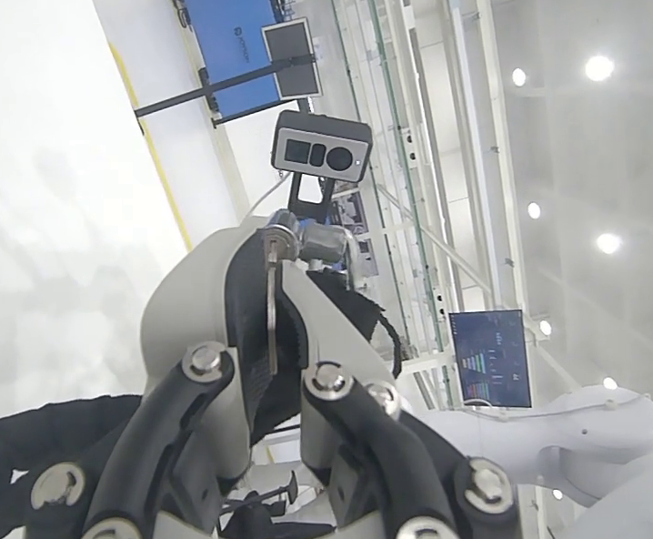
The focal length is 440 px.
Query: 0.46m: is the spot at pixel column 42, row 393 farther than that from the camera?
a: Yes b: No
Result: b: No
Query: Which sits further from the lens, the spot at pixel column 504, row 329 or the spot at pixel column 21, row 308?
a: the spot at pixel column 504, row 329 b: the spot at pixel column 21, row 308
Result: a: the spot at pixel column 504, row 329
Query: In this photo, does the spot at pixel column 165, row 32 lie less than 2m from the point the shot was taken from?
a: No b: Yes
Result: a: No
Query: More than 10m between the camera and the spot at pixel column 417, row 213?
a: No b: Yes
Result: a: No
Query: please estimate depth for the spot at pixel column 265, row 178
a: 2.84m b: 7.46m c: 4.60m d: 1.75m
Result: c: 4.60m
